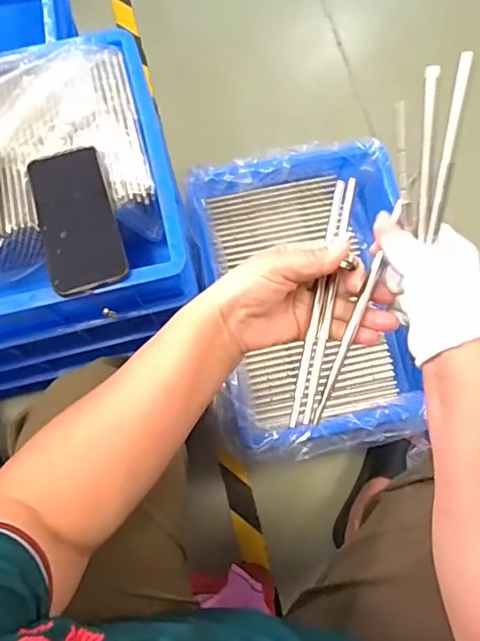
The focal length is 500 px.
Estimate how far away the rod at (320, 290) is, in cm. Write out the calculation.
Endpoints: (343, 181), (293, 427)
Actual span ≈ 20.8 cm
Span in pixels = √((343 - 293)² + (427 - 181)²) = 251 px
Depth = focal length × actual span / span in pixels = 500 × 20.8 / 251 = 41.4 cm
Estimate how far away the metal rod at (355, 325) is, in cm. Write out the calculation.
Endpoints: (401, 202), (314, 424)
Actual span ≈ 19.1 cm
Span in pixels = √((401 - 314)² + (424 - 202)²) = 238 px
Depth = focal length × actual span / span in pixels = 500 × 19.1 / 238 = 40.1 cm
